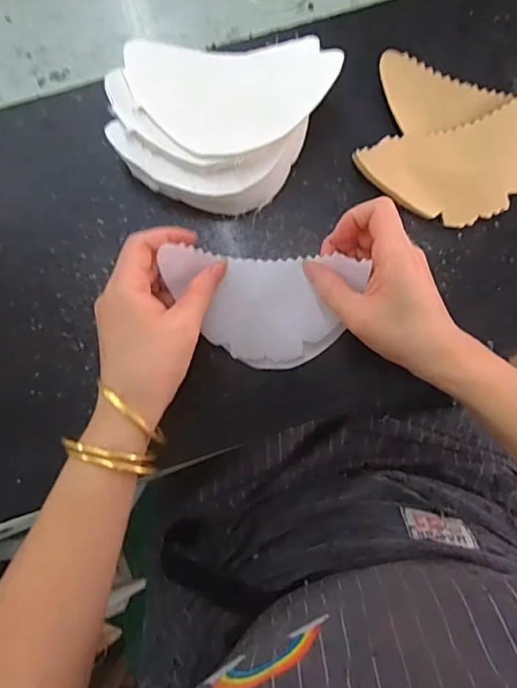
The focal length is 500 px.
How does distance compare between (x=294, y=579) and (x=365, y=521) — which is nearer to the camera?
(x=294, y=579)

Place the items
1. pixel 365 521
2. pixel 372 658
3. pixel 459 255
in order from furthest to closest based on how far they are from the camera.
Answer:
1. pixel 365 521
2. pixel 459 255
3. pixel 372 658

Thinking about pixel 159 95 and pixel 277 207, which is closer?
pixel 159 95

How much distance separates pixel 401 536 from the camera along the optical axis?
0.402 meters

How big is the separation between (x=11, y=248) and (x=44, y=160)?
0.239ft

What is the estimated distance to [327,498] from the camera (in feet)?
1.442

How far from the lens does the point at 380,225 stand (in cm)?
30.8

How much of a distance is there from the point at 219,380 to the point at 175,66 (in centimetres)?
26.1

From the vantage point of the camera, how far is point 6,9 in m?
0.412

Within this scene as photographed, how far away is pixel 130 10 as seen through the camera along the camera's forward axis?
410 mm

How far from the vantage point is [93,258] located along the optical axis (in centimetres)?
37.0

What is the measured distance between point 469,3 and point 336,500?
42.7 centimetres

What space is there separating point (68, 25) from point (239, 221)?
237mm

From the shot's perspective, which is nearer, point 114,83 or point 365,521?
point 114,83

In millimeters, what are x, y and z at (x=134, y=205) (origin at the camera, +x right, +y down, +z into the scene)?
(-93, -105, 374)

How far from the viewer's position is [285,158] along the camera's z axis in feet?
1.171

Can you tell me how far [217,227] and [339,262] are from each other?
0.324 ft

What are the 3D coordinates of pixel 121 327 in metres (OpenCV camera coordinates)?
(-0.081, -0.010, 0.300)

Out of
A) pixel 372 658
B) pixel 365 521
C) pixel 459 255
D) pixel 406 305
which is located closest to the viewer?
pixel 372 658

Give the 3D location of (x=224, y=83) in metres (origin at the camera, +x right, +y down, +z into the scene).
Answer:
(-0.024, -0.183, 0.337)

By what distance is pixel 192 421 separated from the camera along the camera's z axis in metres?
0.453

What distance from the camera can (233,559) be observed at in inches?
17.14

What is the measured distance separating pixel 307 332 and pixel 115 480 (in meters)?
0.156
